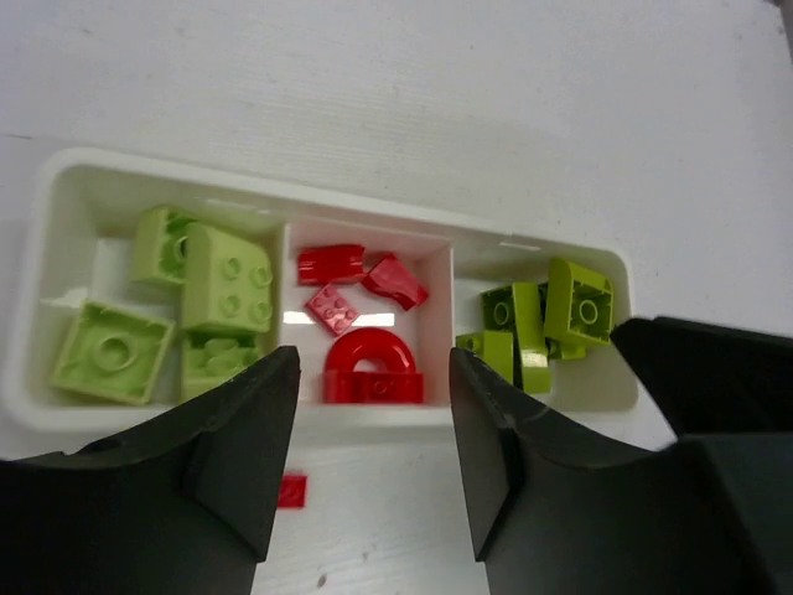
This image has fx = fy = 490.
What's the minimum gripper opening that fits around the tiny red lego at (389,279)? Tell me briefly. -> Around 1.8 centimetres across.
Can you measure the white tray at (92,191) to the tiny red lego at (389,279)? Answer in a sentence. -> They're about 13.9 centimetres apart.
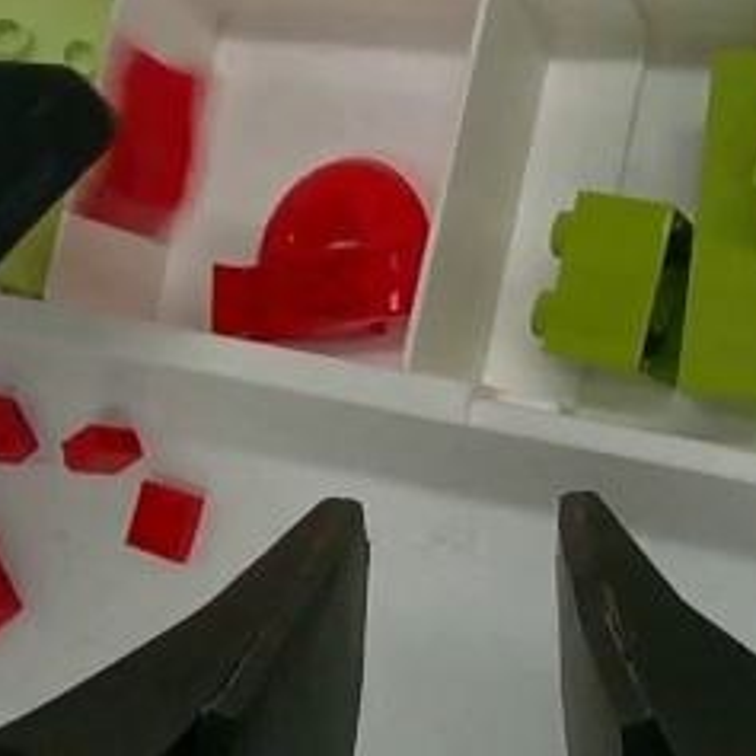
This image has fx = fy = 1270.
What's the minimum gripper opening that fits around the green block at (607,317)? Tell me briefly. -> Around 2.3 centimetres across.
Can you measure the green block at (607,317) to the red two-stud brick at (103,448)? Answer in a sentence. -> They're about 12.9 centimetres apart.
